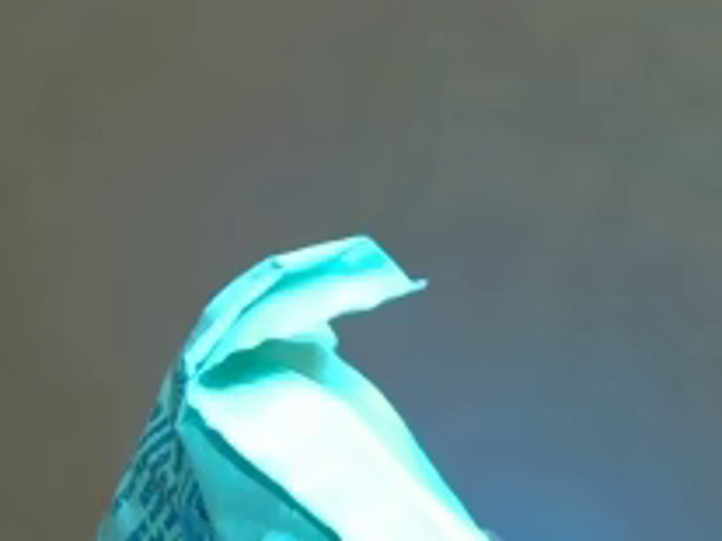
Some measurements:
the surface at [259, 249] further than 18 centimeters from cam yes
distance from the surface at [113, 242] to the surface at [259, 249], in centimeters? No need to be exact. The straight-line distance between the surface at [113, 242] and the surface at [259, 249] is 4 centimeters.
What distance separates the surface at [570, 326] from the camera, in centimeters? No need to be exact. Measured from the camera, the surface at [570, 326] is 20 centimeters away.
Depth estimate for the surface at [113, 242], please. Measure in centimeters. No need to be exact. The range from the camera to the surface at [113, 242] is 25 centimeters.
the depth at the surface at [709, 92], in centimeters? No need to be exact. The camera is separated from the surface at [709, 92] by 18 centimeters.
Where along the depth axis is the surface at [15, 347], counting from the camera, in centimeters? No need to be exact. Seen from the camera, the surface at [15, 347] lies at a depth of 26 centimeters.
